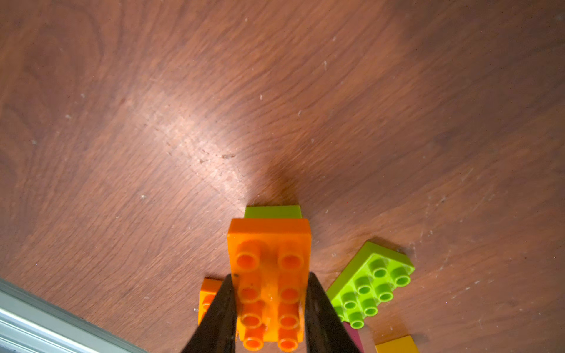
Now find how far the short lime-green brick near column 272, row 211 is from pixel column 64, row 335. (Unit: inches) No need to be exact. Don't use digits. nine inches
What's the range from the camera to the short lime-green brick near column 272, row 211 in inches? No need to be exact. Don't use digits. four inches
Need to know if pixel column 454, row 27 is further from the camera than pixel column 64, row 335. no
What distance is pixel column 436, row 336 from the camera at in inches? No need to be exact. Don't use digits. seven inches
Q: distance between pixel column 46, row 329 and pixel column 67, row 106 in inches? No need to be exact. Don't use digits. eight inches
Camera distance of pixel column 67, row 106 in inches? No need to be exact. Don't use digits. four inches
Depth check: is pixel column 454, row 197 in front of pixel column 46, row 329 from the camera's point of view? yes
